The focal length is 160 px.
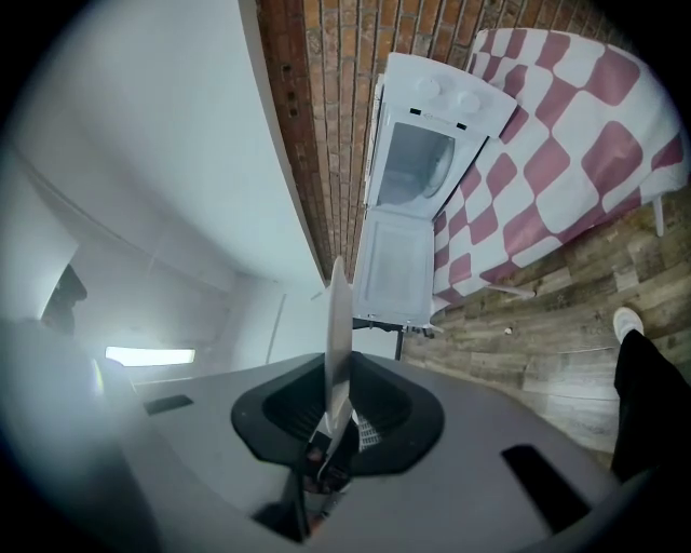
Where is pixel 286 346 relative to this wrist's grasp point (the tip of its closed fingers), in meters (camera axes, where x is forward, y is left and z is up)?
(2.398, 0.978, -1.128)

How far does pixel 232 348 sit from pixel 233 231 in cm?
222.3

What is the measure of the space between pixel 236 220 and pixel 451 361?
7.252 ft

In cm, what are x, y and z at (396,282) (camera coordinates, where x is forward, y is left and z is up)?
(48.0, -15.4, -2.2)

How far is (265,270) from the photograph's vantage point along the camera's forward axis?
7.795ft

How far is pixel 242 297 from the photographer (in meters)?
2.711

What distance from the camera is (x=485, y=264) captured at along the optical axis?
26.8 cm

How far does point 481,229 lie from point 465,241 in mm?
56

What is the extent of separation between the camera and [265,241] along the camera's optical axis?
4.758 feet

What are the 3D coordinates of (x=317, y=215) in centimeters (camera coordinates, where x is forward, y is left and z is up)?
(118.2, 21.1, 45.3)

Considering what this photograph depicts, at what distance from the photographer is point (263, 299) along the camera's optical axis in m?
2.728

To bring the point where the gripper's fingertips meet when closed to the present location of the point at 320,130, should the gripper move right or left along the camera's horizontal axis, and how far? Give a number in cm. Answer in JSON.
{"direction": "left", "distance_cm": 10.8}

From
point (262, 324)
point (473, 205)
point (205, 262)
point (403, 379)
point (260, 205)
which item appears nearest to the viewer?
point (403, 379)

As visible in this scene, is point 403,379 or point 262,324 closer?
point 403,379

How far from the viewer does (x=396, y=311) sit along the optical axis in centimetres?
45.7

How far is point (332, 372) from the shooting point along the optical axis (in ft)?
0.294

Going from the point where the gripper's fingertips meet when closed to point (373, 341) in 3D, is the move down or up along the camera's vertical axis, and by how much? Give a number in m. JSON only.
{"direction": "down", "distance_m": 0.994}

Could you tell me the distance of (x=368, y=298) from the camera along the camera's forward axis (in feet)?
1.538

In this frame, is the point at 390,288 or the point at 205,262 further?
the point at 205,262

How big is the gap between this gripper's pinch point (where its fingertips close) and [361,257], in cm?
41.4

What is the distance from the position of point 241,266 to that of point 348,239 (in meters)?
1.992

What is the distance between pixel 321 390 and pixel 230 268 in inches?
127.55

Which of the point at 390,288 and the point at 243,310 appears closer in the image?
the point at 390,288

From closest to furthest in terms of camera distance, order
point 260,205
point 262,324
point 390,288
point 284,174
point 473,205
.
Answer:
1. point 473,205
2. point 390,288
3. point 284,174
4. point 260,205
5. point 262,324

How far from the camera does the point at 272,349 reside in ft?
8.100

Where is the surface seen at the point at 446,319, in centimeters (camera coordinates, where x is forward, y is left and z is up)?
(145.9, -101.0, -44.1)

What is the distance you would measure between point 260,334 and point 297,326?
670 mm
